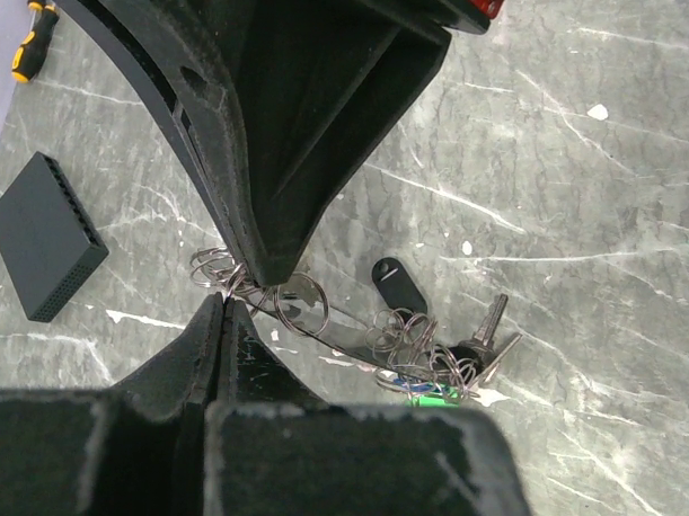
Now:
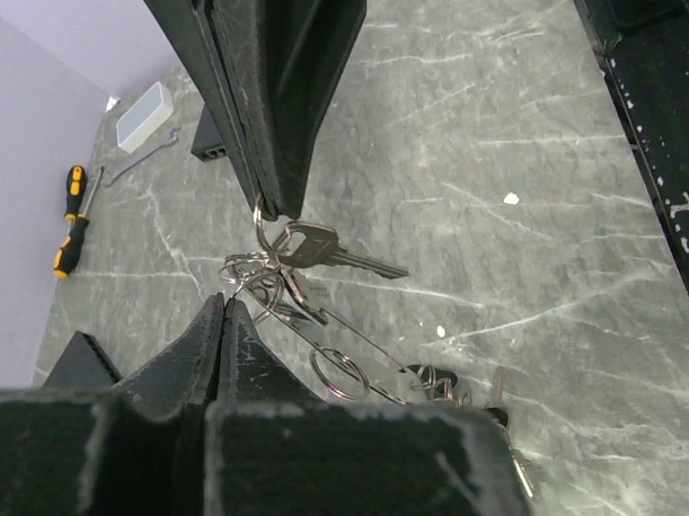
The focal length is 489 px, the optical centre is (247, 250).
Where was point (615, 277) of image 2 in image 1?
out of view
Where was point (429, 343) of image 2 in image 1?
[450, 257]
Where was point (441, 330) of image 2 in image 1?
[468, 247]
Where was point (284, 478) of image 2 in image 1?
on the gripper
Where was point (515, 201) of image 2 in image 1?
[603, 116]
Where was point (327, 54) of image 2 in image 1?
moved
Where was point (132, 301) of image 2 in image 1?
[105, 129]
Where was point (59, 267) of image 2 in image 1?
[18, 69]
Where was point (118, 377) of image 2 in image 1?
[83, 215]
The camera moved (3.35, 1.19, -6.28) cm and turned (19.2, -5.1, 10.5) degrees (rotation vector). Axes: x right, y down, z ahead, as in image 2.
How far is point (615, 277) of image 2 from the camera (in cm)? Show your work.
In image 1: out of view, so can't triangulate
Depth ≈ 28.5 cm
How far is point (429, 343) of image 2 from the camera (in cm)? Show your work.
In image 1: (450, 257)
Lens distortion: small
Corrected for the turn = (450, 257) rotated by (-19.2, 5.1, -10.5) degrees = (529, 385)
Disparity in x = 529 − 429 = 100 px
Pixels from centre = 529 − 247 = 282 px
Depth = (focal length × move right − pixels from centre × move ahead) ÷ disparity = (489 × 3.35 − 282 × (-6.28)) ÷ 100 = (1638.15 − (-1770.96)) ÷ 100 = 3409.11 ÷ 100 = 34.1 cm
